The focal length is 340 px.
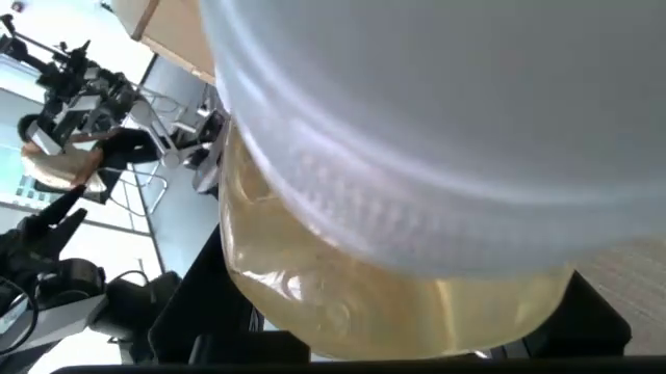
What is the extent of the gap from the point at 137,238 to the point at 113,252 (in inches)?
8.43

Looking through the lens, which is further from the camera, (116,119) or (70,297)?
(116,119)

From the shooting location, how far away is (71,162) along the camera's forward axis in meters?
2.528

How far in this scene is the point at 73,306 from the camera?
478 mm

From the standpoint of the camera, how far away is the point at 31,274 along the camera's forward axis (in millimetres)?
441

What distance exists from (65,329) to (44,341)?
2.6 cm

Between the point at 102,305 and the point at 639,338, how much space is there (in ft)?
2.059

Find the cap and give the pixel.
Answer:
(437, 124)

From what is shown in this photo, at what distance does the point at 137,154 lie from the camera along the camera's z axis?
2659 mm

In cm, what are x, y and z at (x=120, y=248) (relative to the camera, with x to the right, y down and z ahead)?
(-167.3, 48.5, 266.1)

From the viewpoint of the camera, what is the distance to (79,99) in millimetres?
1509

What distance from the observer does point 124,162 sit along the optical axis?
2663 millimetres

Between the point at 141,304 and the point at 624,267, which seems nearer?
the point at 624,267

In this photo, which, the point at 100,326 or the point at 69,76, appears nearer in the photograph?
the point at 100,326

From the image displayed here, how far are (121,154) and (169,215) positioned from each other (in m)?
0.596

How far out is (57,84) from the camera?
4.769ft

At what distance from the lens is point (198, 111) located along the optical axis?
2.786 metres

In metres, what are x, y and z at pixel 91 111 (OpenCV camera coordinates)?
(-1.116, -0.349, 1.558)
